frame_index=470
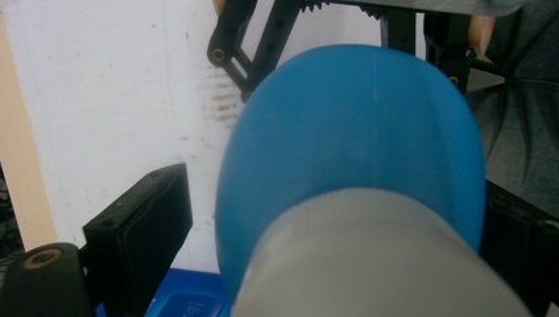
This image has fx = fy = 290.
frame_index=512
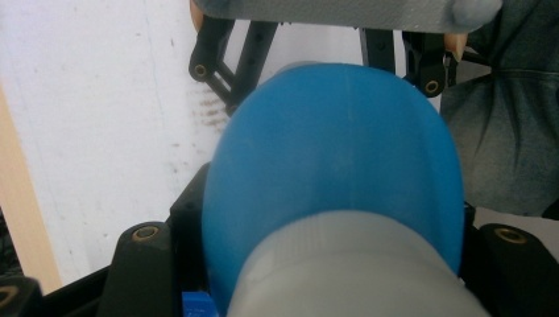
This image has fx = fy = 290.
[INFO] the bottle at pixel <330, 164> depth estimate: 7 cm
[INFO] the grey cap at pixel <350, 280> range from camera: 5 cm
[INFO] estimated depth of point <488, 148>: 39 cm
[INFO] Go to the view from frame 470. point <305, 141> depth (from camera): 7 cm
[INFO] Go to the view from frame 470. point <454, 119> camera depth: 7 cm
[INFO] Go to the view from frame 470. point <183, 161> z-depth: 34 cm
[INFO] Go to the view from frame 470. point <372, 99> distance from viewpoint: 7 cm
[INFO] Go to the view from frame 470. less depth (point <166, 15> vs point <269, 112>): Point <269, 112>
